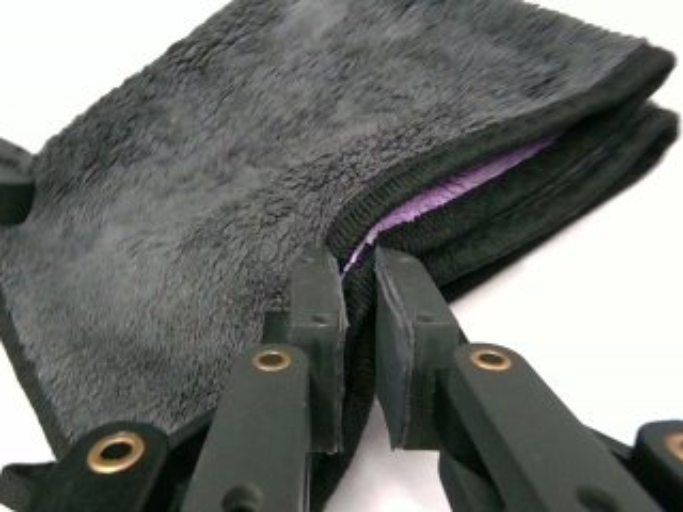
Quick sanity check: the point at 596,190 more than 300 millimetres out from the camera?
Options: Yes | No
No
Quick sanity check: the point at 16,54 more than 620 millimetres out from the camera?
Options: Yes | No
No
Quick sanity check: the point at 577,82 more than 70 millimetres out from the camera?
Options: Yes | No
Yes
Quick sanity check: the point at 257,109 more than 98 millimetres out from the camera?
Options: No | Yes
Yes
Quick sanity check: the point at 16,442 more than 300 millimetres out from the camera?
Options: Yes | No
No
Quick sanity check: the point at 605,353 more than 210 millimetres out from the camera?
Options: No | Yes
No
